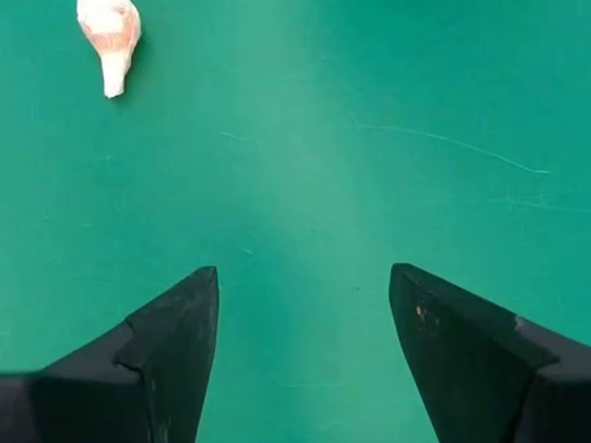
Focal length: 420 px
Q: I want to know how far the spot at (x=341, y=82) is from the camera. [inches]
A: approx. 12.1 inches
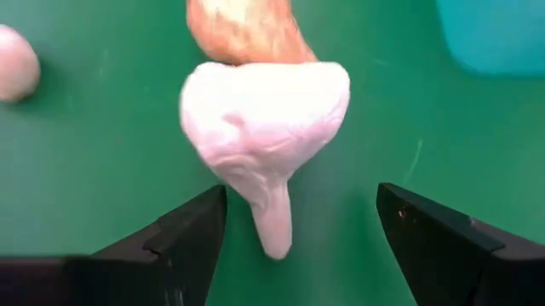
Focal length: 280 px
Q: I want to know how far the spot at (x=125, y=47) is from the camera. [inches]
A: approx. 5.4 inches
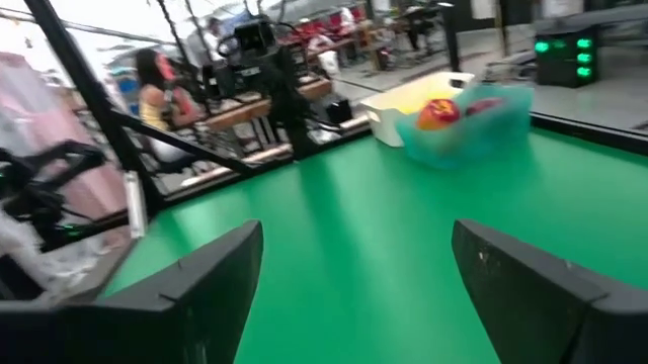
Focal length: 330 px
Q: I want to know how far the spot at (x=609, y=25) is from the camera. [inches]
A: approx. 101.1 inches
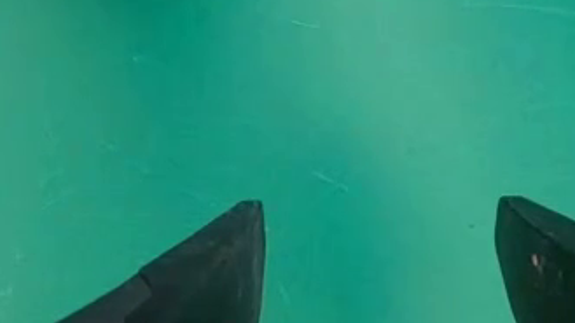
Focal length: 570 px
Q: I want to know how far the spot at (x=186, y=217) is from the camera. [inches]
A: approx. 11.7 inches
